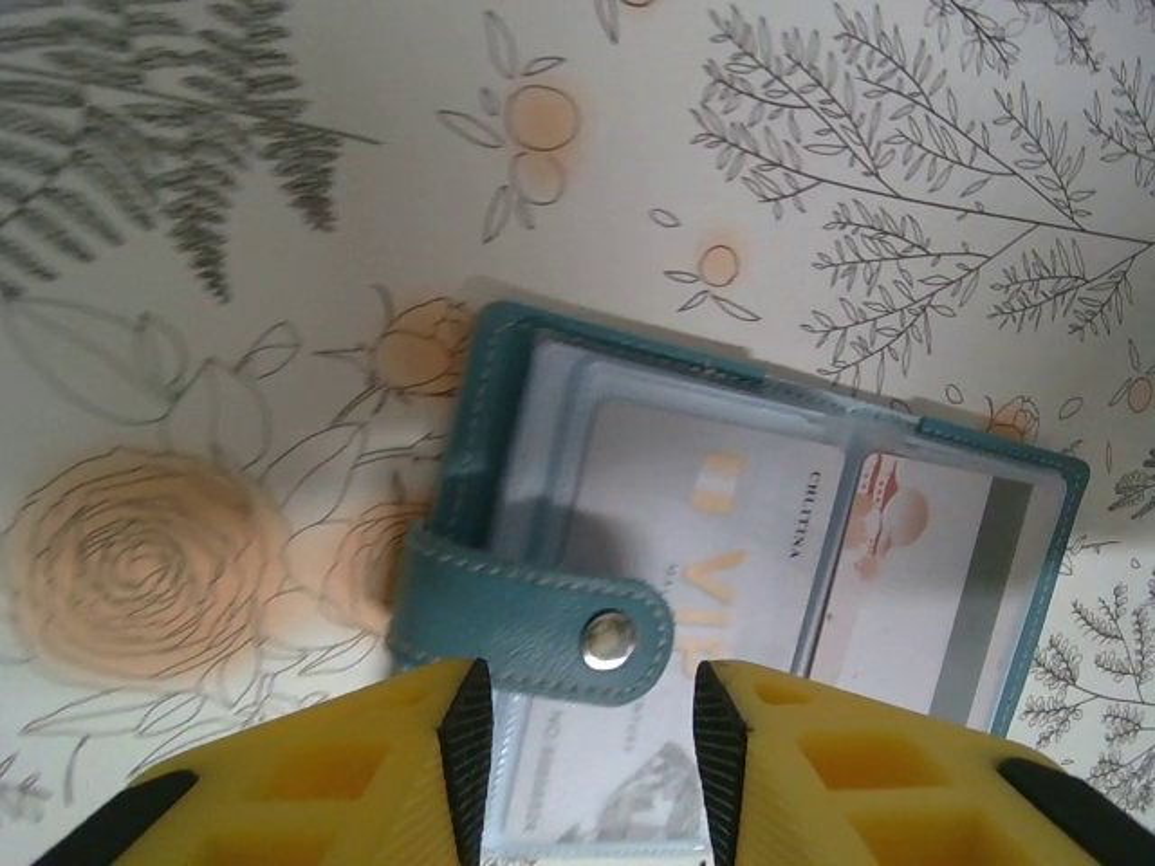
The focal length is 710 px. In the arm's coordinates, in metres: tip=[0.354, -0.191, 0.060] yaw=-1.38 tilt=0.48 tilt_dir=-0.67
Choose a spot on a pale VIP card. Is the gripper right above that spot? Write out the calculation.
Pale VIP card: at (708, 509)
Where the gripper would land: (547, 629)
Offset right in the picture ≈ 0.035 m
Offset up in the picture ≈ 0.014 m
Picture right, in the arm's axes = (cos(yaw), sin(yaw)) = (cos(-1.38), sin(-1.38)) = (0.190, -0.982)
Picture up, in the arm's axes = (-sin(yaw), cos(yaw)) = (0.982, 0.190)
Move = offset right · picture right + offset up · picture up = 0.035 · (0.190, -0.982) + 0.014 · (0.982, 0.190) = (0.020, -0.032) m
New position = tip + move = (0.354, -0.191) + (0.020, -0.032) = (0.374, -0.223) m
Distance to move = √(0.020² + (-0.032)²) = 0.038 m
Lined up (within 0.02 m)? 0.038 ≥ 0.02, so no
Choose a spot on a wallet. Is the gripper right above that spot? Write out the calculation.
Wallet: at (656, 506)
Where the gripper would land: (547, 629)
Offset right in the picture ≈ 0.024 m
Offset up in the picture ≈ 0.016 m
Picture right, in the arm's axes = (cos(yaw), sin(yaw)) = (cos(-1.38), sin(-1.38)) = (0.190, -0.982)
Picture up, in the arm's axes = (-sin(yaw), cos(yaw)) = (0.982, 0.190)
Move = offset right · picture right + offset up · picture up = 0.024 · (0.190, -0.982) + 0.016 · (0.982, 0.190) = (0.020, -0.021) m
New position = tip + move = (0.354, -0.191) + (0.020, -0.021) = (0.374, -0.212) m
Distance to move = √(0.020² + (-0.021)²) = 0.029 m
Lined up (within 0.02 m)? 0.029 ≥ 0.02, so no
